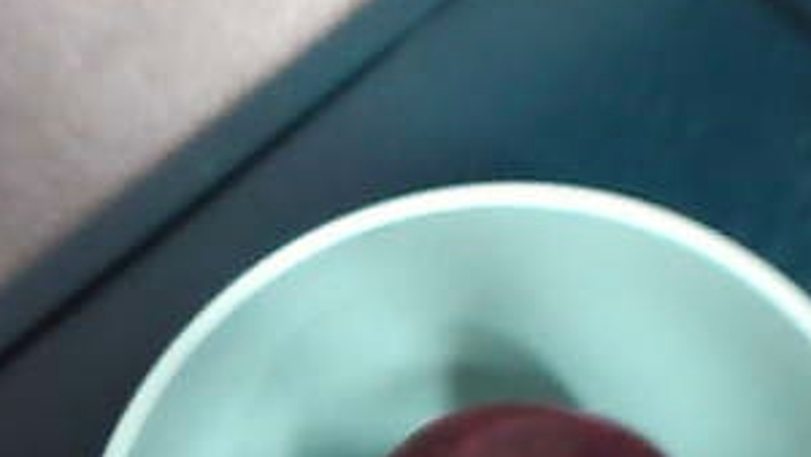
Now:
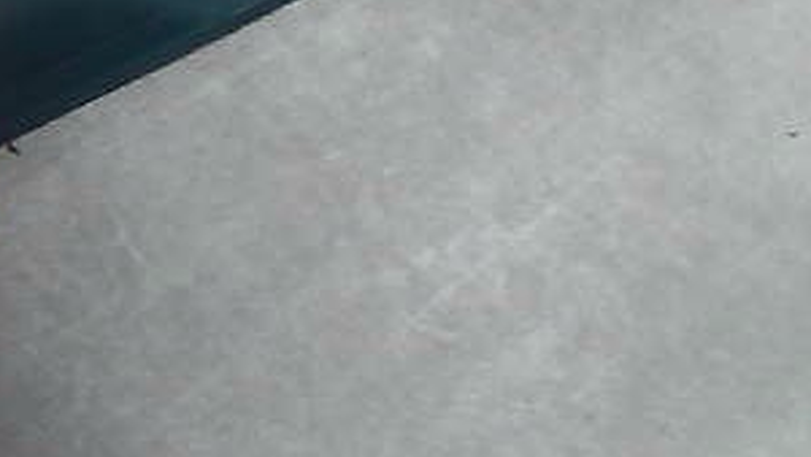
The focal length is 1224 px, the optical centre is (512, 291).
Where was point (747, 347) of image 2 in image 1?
out of view
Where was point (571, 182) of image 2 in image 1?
out of view
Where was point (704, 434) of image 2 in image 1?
out of view
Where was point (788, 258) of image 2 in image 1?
out of view
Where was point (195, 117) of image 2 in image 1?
out of view
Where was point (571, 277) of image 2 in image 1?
out of view
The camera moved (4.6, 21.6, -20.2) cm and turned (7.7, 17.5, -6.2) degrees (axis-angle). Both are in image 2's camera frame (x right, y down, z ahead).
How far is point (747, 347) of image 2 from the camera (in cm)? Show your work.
In image 1: out of view, so can't triangulate
Depth ≈ 43.2 cm
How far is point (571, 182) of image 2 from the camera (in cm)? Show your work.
In image 1: out of view, so can't triangulate
Depth ≈ 43.0 cm
